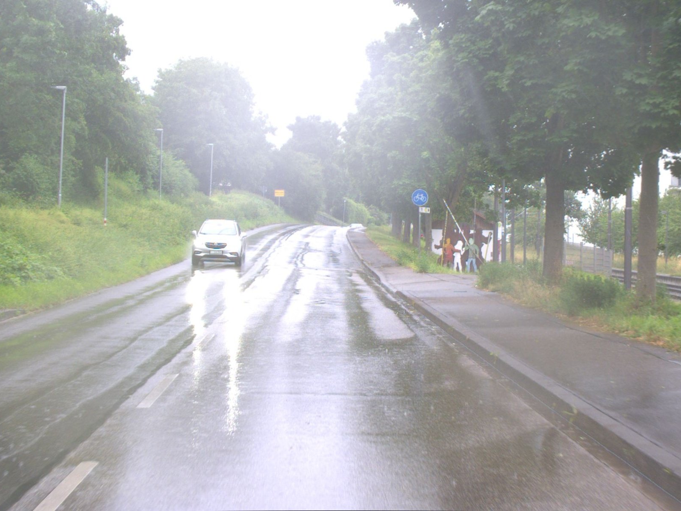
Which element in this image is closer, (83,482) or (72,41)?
(83,482)

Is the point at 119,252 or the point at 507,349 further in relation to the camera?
the point at 119,252

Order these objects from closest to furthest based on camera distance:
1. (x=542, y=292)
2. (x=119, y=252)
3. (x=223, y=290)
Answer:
(x=542, y=292) < (x=119, y=252) < (x=223, y=290)

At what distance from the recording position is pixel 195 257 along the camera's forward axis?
5509 cm

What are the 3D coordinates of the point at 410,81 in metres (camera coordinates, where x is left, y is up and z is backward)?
(-3.31, 8.21, -69.32)

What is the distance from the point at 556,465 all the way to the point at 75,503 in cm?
331

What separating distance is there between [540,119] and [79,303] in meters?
9.97

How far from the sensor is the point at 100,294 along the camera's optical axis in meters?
31.6

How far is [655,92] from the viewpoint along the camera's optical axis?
2033 cm

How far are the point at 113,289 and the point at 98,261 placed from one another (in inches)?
147

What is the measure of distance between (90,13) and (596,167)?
3020 cm

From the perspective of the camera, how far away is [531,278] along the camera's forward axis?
29.0 m

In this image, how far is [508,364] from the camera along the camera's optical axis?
54.6ft

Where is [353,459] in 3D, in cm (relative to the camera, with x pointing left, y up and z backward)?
(-9, -137, -985)

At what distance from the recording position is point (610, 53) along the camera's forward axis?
20497mm

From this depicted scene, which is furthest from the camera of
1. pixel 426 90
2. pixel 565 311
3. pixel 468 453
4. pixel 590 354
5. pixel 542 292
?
pixel 426 90

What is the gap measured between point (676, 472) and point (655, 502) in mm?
557

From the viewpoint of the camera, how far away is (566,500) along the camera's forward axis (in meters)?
8.53

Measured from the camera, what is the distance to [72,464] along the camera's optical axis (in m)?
9.59

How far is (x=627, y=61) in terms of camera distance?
24004mm

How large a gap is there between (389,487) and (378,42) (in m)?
71.1

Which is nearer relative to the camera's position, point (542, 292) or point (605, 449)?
point (605, 449)

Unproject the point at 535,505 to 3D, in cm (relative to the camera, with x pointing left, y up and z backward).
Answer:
(-112, -143, -843)
